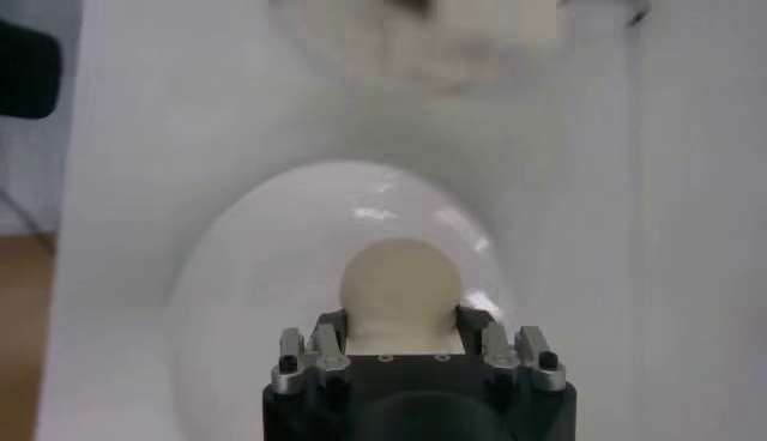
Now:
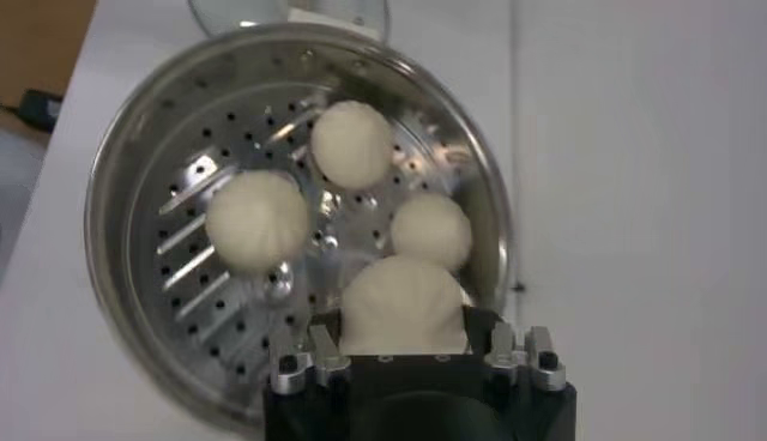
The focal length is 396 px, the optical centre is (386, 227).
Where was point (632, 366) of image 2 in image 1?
out of view
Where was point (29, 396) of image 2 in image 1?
[139, 72]
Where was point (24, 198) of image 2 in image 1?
[75, 18]
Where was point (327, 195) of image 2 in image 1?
out of view
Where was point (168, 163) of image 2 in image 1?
out of view
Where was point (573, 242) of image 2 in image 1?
out of view
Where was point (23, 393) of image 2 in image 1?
[133, 69]
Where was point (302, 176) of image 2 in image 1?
out of view
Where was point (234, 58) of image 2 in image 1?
out of view
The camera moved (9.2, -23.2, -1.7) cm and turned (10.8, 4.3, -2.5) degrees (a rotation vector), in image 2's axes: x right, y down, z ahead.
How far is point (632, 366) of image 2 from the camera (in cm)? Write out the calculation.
Match in image 1: out of view, so can't triangulate
Depth: about 41.9 cm
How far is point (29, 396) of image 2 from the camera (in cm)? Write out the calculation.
Match in image 1: (139, 72)
Lens distortion: small
Without the rotation = (139, 72) rotated by (-10.8, -4.3, 2.5) degrees = (117, 137)
Disparity in y = 137 - 396 = -259 px
Pixels from centre = 137 - 227 = -90 px
Depth = (focal length * move down - pixels from centre * move ahead) / disparity = (396 * (-23.2) - (-90) * (-1.7)) / (-259) = (-9187.2 - 153) / (-259) = -9340.2 / (-259) = 36.1 cm
